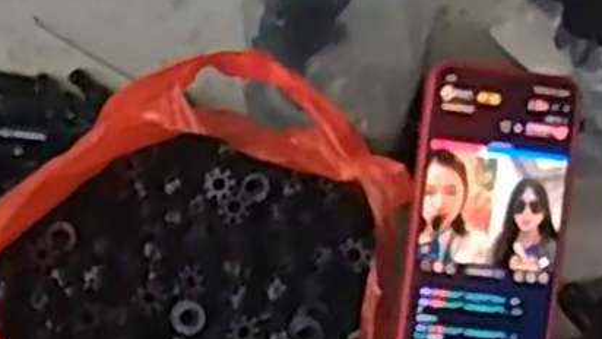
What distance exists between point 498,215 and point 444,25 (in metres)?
0.442

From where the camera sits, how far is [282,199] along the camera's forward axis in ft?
1.938

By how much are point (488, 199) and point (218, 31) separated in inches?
14.51

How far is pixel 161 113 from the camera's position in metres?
0.558

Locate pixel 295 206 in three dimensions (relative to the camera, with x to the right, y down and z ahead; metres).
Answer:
(-0.003, 0.022, 0.592)

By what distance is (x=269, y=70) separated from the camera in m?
0.588

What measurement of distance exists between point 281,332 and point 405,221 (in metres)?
0.089

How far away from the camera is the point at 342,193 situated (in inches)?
23.37

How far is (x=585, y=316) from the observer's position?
0.726m

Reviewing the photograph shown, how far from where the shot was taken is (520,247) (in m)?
0.524

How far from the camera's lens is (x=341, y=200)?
59.1 cm

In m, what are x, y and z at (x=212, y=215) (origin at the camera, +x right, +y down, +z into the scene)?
(-0.050, 0.026, 0.581)

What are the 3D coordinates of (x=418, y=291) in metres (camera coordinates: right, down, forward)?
(0.057, 0.060, 0.511)

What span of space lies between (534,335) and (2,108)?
42.4 cm

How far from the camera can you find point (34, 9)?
0.759 m

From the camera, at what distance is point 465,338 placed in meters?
0.514
